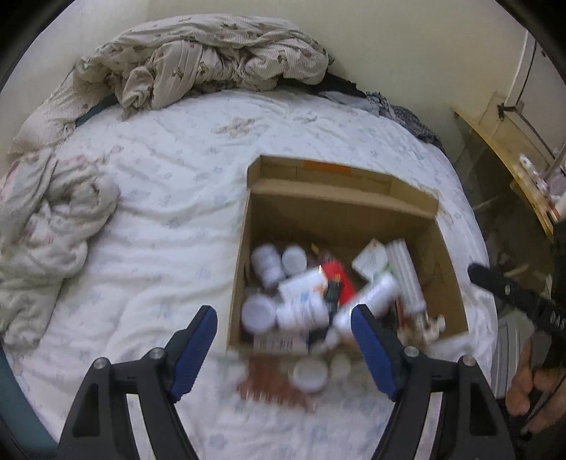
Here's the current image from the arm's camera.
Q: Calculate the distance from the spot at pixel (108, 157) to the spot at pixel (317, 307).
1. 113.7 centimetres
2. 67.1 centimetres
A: 2.
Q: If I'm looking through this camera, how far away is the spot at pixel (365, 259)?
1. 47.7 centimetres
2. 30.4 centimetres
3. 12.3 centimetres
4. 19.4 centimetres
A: 2.
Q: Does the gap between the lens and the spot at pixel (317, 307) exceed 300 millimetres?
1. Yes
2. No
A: 2.
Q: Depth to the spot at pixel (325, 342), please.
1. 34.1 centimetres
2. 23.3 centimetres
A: 2.
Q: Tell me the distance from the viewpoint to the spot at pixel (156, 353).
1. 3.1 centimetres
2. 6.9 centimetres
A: 2.
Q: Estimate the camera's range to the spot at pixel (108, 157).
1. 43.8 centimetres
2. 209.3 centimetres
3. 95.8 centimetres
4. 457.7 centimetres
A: 1.
